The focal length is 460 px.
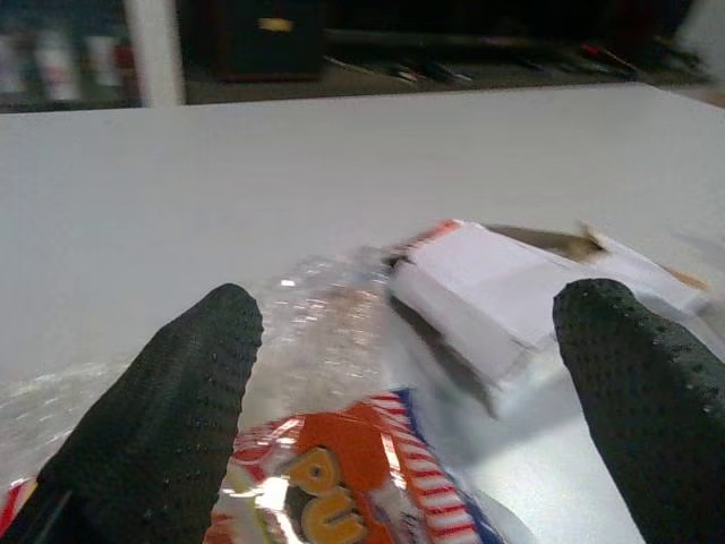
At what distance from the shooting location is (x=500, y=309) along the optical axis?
21.3 centimetres

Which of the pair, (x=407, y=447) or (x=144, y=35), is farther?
(x=144, y=35)

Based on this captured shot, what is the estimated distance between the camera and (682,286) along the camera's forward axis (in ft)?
0.90

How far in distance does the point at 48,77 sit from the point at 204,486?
0.99m

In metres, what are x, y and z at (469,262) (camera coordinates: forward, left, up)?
(0.243, -0.052, 0.004)

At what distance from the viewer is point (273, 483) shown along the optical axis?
121 millimetres

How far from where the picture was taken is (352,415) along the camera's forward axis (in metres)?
0.14

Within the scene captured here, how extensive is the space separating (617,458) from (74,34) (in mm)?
1026

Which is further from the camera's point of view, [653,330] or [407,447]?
[407,447]

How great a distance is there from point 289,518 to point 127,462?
7.1 cm

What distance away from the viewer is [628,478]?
74mm

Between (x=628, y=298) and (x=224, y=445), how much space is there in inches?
3.04

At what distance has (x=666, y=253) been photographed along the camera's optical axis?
36.4 centimetres

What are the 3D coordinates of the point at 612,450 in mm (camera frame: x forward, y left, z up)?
(79, -41, -31)

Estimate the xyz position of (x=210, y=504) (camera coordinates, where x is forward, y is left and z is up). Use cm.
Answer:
(7.4, 2.6, -3.8)

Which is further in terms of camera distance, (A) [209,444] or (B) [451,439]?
(B) [451,439]

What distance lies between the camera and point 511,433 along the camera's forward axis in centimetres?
21.2

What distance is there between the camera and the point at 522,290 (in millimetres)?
217

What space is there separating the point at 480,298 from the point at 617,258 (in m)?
0.13

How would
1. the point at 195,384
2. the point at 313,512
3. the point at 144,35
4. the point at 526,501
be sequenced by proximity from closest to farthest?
the point at 195,384, the point at 313,512, the point at 526,501, the point at 144,35

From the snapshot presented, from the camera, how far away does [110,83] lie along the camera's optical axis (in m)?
0.87

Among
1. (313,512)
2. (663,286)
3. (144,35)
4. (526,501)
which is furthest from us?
(144,35)
